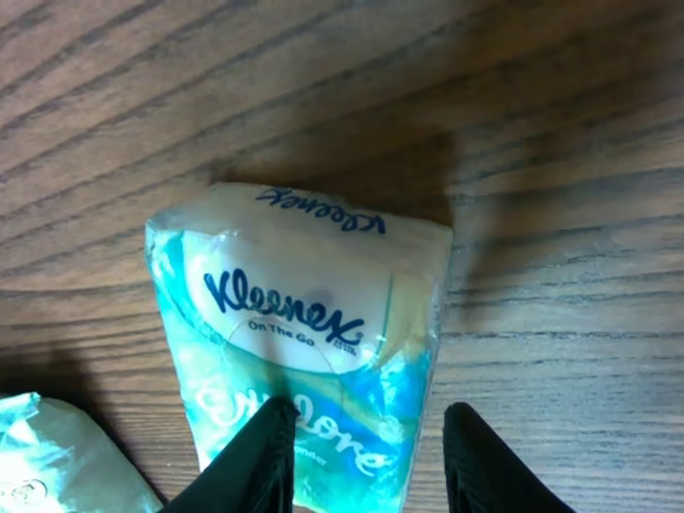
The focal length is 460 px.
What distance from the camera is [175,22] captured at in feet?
0.27

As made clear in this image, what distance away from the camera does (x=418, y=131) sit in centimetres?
8.1

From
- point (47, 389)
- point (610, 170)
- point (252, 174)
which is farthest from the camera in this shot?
point (47, 389)

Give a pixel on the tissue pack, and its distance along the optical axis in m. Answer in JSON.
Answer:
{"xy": [304, 335], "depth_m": 0.082}

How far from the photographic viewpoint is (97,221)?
11.6cm

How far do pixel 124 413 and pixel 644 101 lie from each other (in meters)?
0.17

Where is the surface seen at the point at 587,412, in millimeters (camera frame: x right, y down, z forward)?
(60, 38, 107)

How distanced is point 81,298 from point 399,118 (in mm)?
105

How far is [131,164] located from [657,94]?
0.331 ft

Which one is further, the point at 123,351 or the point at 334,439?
the point at 123,351

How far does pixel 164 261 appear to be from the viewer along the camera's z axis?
89 mm

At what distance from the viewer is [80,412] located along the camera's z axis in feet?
0.52

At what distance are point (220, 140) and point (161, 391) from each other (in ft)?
0.30

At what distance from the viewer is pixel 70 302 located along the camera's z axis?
0.14 metres

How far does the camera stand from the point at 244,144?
3.65 inches

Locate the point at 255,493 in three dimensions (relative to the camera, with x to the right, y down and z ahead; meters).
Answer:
(-0.012, 0.034, 0.068)

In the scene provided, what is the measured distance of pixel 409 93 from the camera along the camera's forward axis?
0.08m
